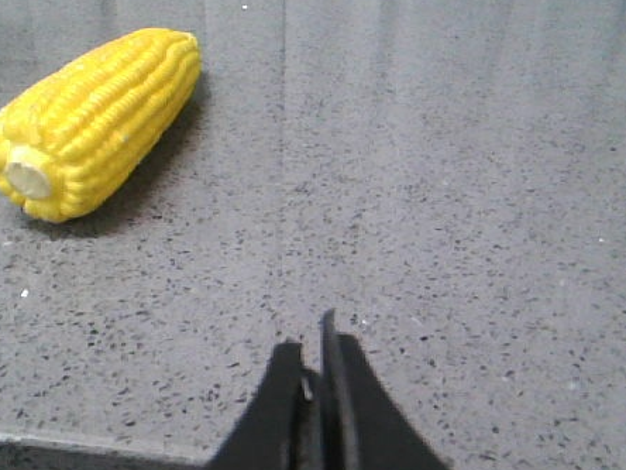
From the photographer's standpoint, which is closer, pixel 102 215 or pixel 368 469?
pixel 368 469

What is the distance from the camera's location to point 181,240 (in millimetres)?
270

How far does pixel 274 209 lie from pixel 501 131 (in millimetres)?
147

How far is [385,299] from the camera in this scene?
24.6cm

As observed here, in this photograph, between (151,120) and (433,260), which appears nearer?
(433,260)

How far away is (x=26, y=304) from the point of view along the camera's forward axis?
0.234 meters

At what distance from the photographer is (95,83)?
0.906ft

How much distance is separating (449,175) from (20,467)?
216 millimetres

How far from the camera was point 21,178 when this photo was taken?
0.249 metres

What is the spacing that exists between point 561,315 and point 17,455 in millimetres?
177

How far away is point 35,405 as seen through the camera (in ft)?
0.652

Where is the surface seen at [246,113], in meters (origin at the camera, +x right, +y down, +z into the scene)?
(-0.036, -0.066, 0.375)

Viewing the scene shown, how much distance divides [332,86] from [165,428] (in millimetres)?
266

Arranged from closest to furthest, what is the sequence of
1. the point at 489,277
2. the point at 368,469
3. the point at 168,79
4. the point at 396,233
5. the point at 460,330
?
1. the point at 368,469
2. the point at 460,330
3. the point at 489,277
4. the point at 396,233
5. the point at 168,79

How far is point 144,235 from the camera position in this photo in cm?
27.1

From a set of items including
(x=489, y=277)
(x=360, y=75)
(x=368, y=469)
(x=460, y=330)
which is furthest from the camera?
(x=360, y=75)

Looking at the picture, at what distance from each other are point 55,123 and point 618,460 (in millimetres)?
210

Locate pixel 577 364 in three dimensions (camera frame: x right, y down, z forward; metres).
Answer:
(0.084, 0.041, 0.224)

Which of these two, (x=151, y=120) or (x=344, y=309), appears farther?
(x=151, y=120)

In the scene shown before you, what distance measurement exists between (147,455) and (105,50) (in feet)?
0.647

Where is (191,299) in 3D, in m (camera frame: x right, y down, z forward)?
(-0.042, 0.022, 0.240)

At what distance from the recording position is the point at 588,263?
0.272 m

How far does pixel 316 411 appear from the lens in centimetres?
9.8
